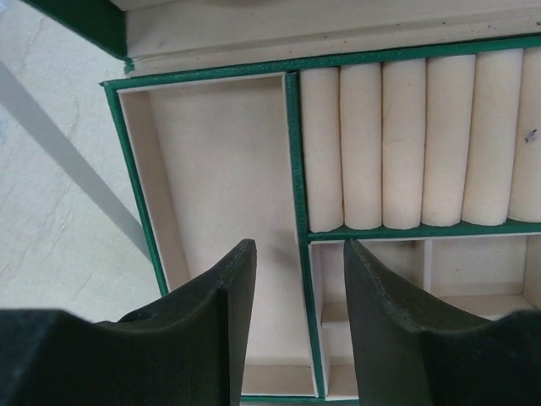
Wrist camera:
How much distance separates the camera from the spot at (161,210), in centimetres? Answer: ~16.5 centimetres.
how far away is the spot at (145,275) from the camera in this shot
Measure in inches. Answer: ~10.0 inches.
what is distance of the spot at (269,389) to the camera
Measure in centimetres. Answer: ~18.4 centimetres.
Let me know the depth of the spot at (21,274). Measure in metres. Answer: ~0.278 metres.
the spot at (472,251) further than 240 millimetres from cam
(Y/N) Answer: N.
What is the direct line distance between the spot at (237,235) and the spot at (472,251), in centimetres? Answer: ~10.8 centimetres.
